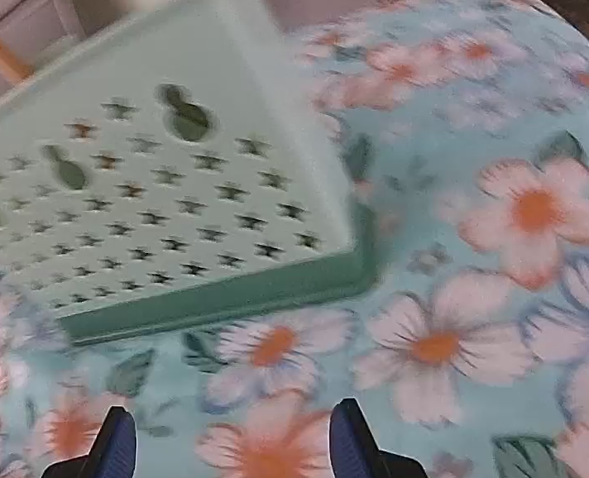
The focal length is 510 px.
(1) Depth-wise, which is further back, pixel (251, 477) or pixel (498, 79)?
Solution: Pixel (498, 79).
(2) Please report the distance between the lens and pixel (361, 230). Give it in cm. Roughly is fine.
Solution: About 22 cm.
(3) What's the camera depth reading for pixel (144, 307) (cm)? Roughly is fine.
Solution: About 24 cm.
(4) Pixel (251, 477) from pixel (498, 79), distance (cm)? Roughly is fine.
Solution: About 24 cm.
(5) Check whether the distance from the camera to pixel (132, 281) is below 10 cm. Answer yes or no.
Solution: No.
